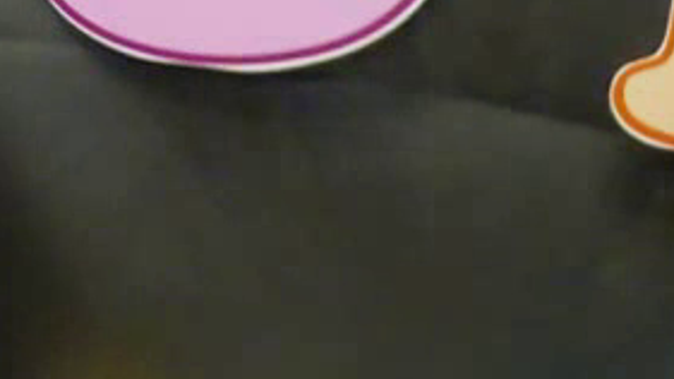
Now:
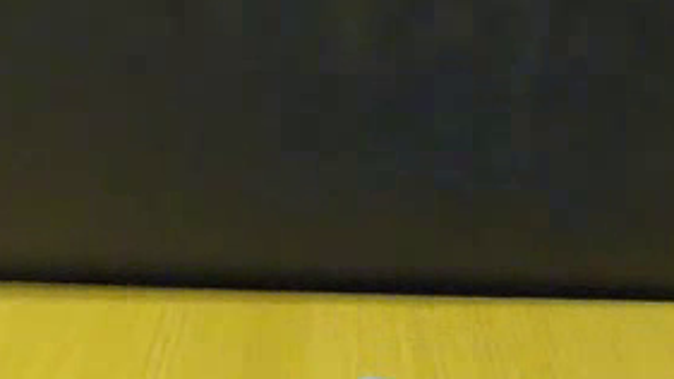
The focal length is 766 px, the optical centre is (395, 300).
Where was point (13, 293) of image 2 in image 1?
out of view
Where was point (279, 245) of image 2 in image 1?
out of view
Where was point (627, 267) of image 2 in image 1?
out of view
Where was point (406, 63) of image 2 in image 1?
out of view
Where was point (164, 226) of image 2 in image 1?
out of view
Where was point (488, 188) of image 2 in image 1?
out of view
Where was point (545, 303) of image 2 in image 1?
out of view
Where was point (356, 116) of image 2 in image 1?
out of view
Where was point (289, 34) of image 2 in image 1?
out of view
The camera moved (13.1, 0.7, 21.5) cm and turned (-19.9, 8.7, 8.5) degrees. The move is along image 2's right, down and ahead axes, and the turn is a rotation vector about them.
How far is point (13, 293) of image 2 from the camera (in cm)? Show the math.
Match in image 1: out of view, so can't triangulate
Estimated depth ≈ 32.0 cm
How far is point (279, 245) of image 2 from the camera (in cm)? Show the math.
Match in image 1: out of view, so can't triangulate
Estimated depth ≈ 31.8 cm
